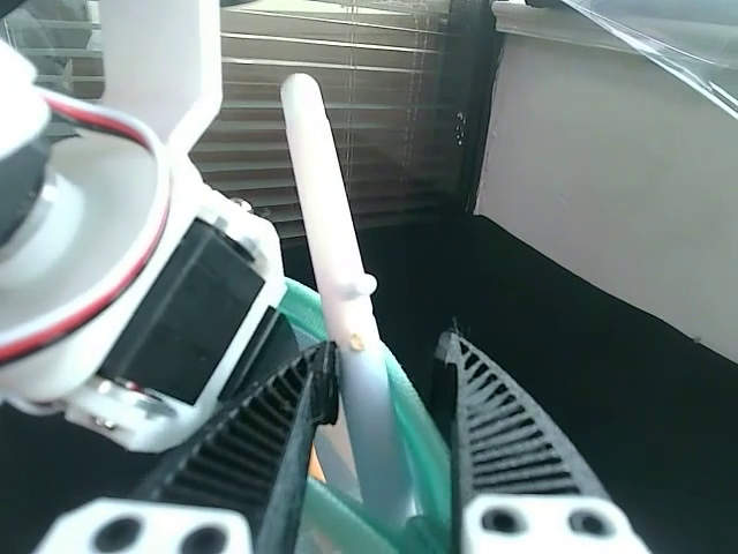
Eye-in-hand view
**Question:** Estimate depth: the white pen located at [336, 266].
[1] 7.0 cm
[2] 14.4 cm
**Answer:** [2]

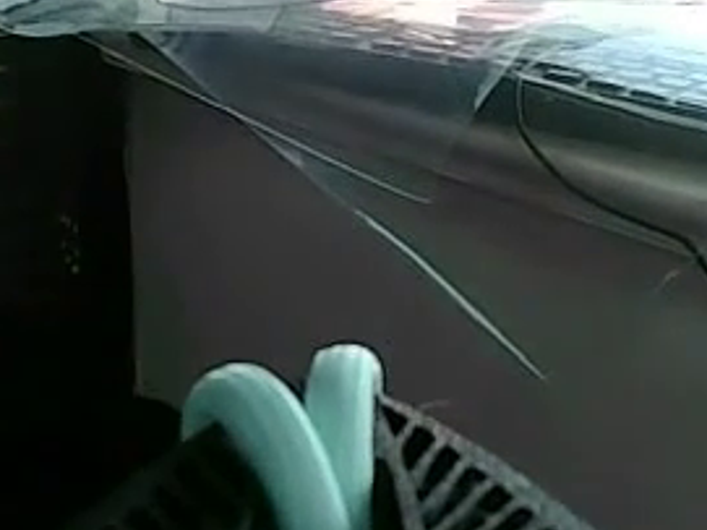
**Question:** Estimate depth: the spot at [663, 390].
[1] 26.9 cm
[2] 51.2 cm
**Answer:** [2]

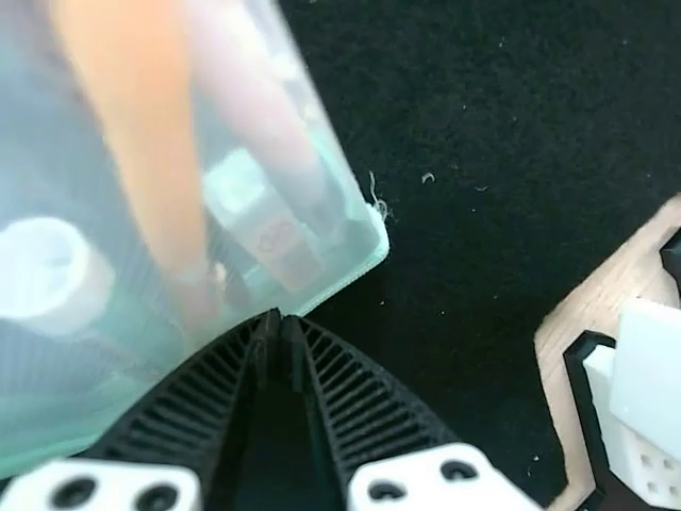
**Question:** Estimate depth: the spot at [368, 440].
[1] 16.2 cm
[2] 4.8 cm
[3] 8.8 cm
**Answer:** [3]

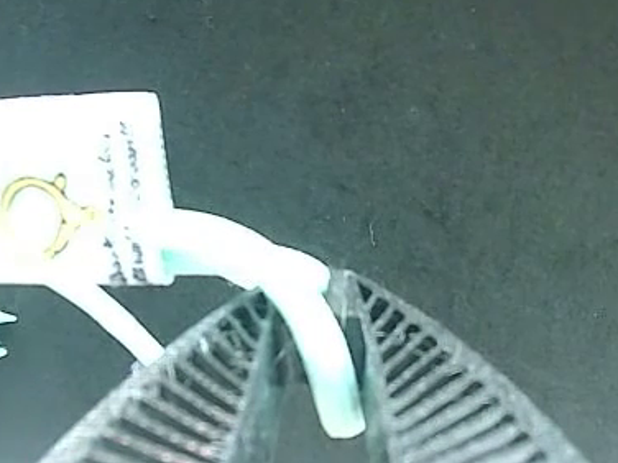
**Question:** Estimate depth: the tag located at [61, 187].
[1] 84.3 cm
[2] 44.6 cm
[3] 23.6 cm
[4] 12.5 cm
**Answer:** [4]

